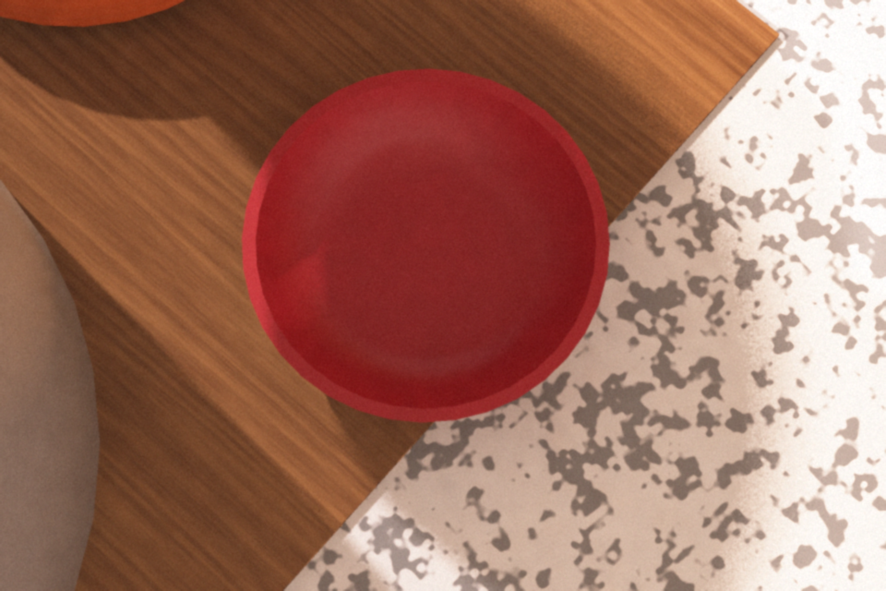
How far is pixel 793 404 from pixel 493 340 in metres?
0.070

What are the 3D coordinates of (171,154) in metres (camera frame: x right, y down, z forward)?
(-0.064, -0.033, 0.387)

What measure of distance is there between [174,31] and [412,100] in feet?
0.207

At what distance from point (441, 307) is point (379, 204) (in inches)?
1.11

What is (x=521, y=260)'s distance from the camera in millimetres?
376

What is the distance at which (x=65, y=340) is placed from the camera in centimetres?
34.3

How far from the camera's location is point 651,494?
1.211 feet

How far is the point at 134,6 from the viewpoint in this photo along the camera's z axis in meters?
0.385

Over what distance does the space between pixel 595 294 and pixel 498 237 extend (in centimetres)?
3.0

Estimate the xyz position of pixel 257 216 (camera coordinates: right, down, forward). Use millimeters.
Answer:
(-41, -17, 364)

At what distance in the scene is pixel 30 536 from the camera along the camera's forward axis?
31.4 cm

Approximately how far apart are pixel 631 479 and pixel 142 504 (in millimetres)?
109

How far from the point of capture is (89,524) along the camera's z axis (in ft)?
1.193

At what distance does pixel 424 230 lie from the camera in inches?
14.88

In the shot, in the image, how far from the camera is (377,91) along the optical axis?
0.372 metres

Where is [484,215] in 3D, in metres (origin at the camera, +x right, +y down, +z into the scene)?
(0.009, -0.018, 0.379)

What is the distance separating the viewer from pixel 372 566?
365mm

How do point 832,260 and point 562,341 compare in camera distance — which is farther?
point 832,260

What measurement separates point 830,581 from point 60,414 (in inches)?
6.68

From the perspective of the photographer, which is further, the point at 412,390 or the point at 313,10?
the point at 313,10
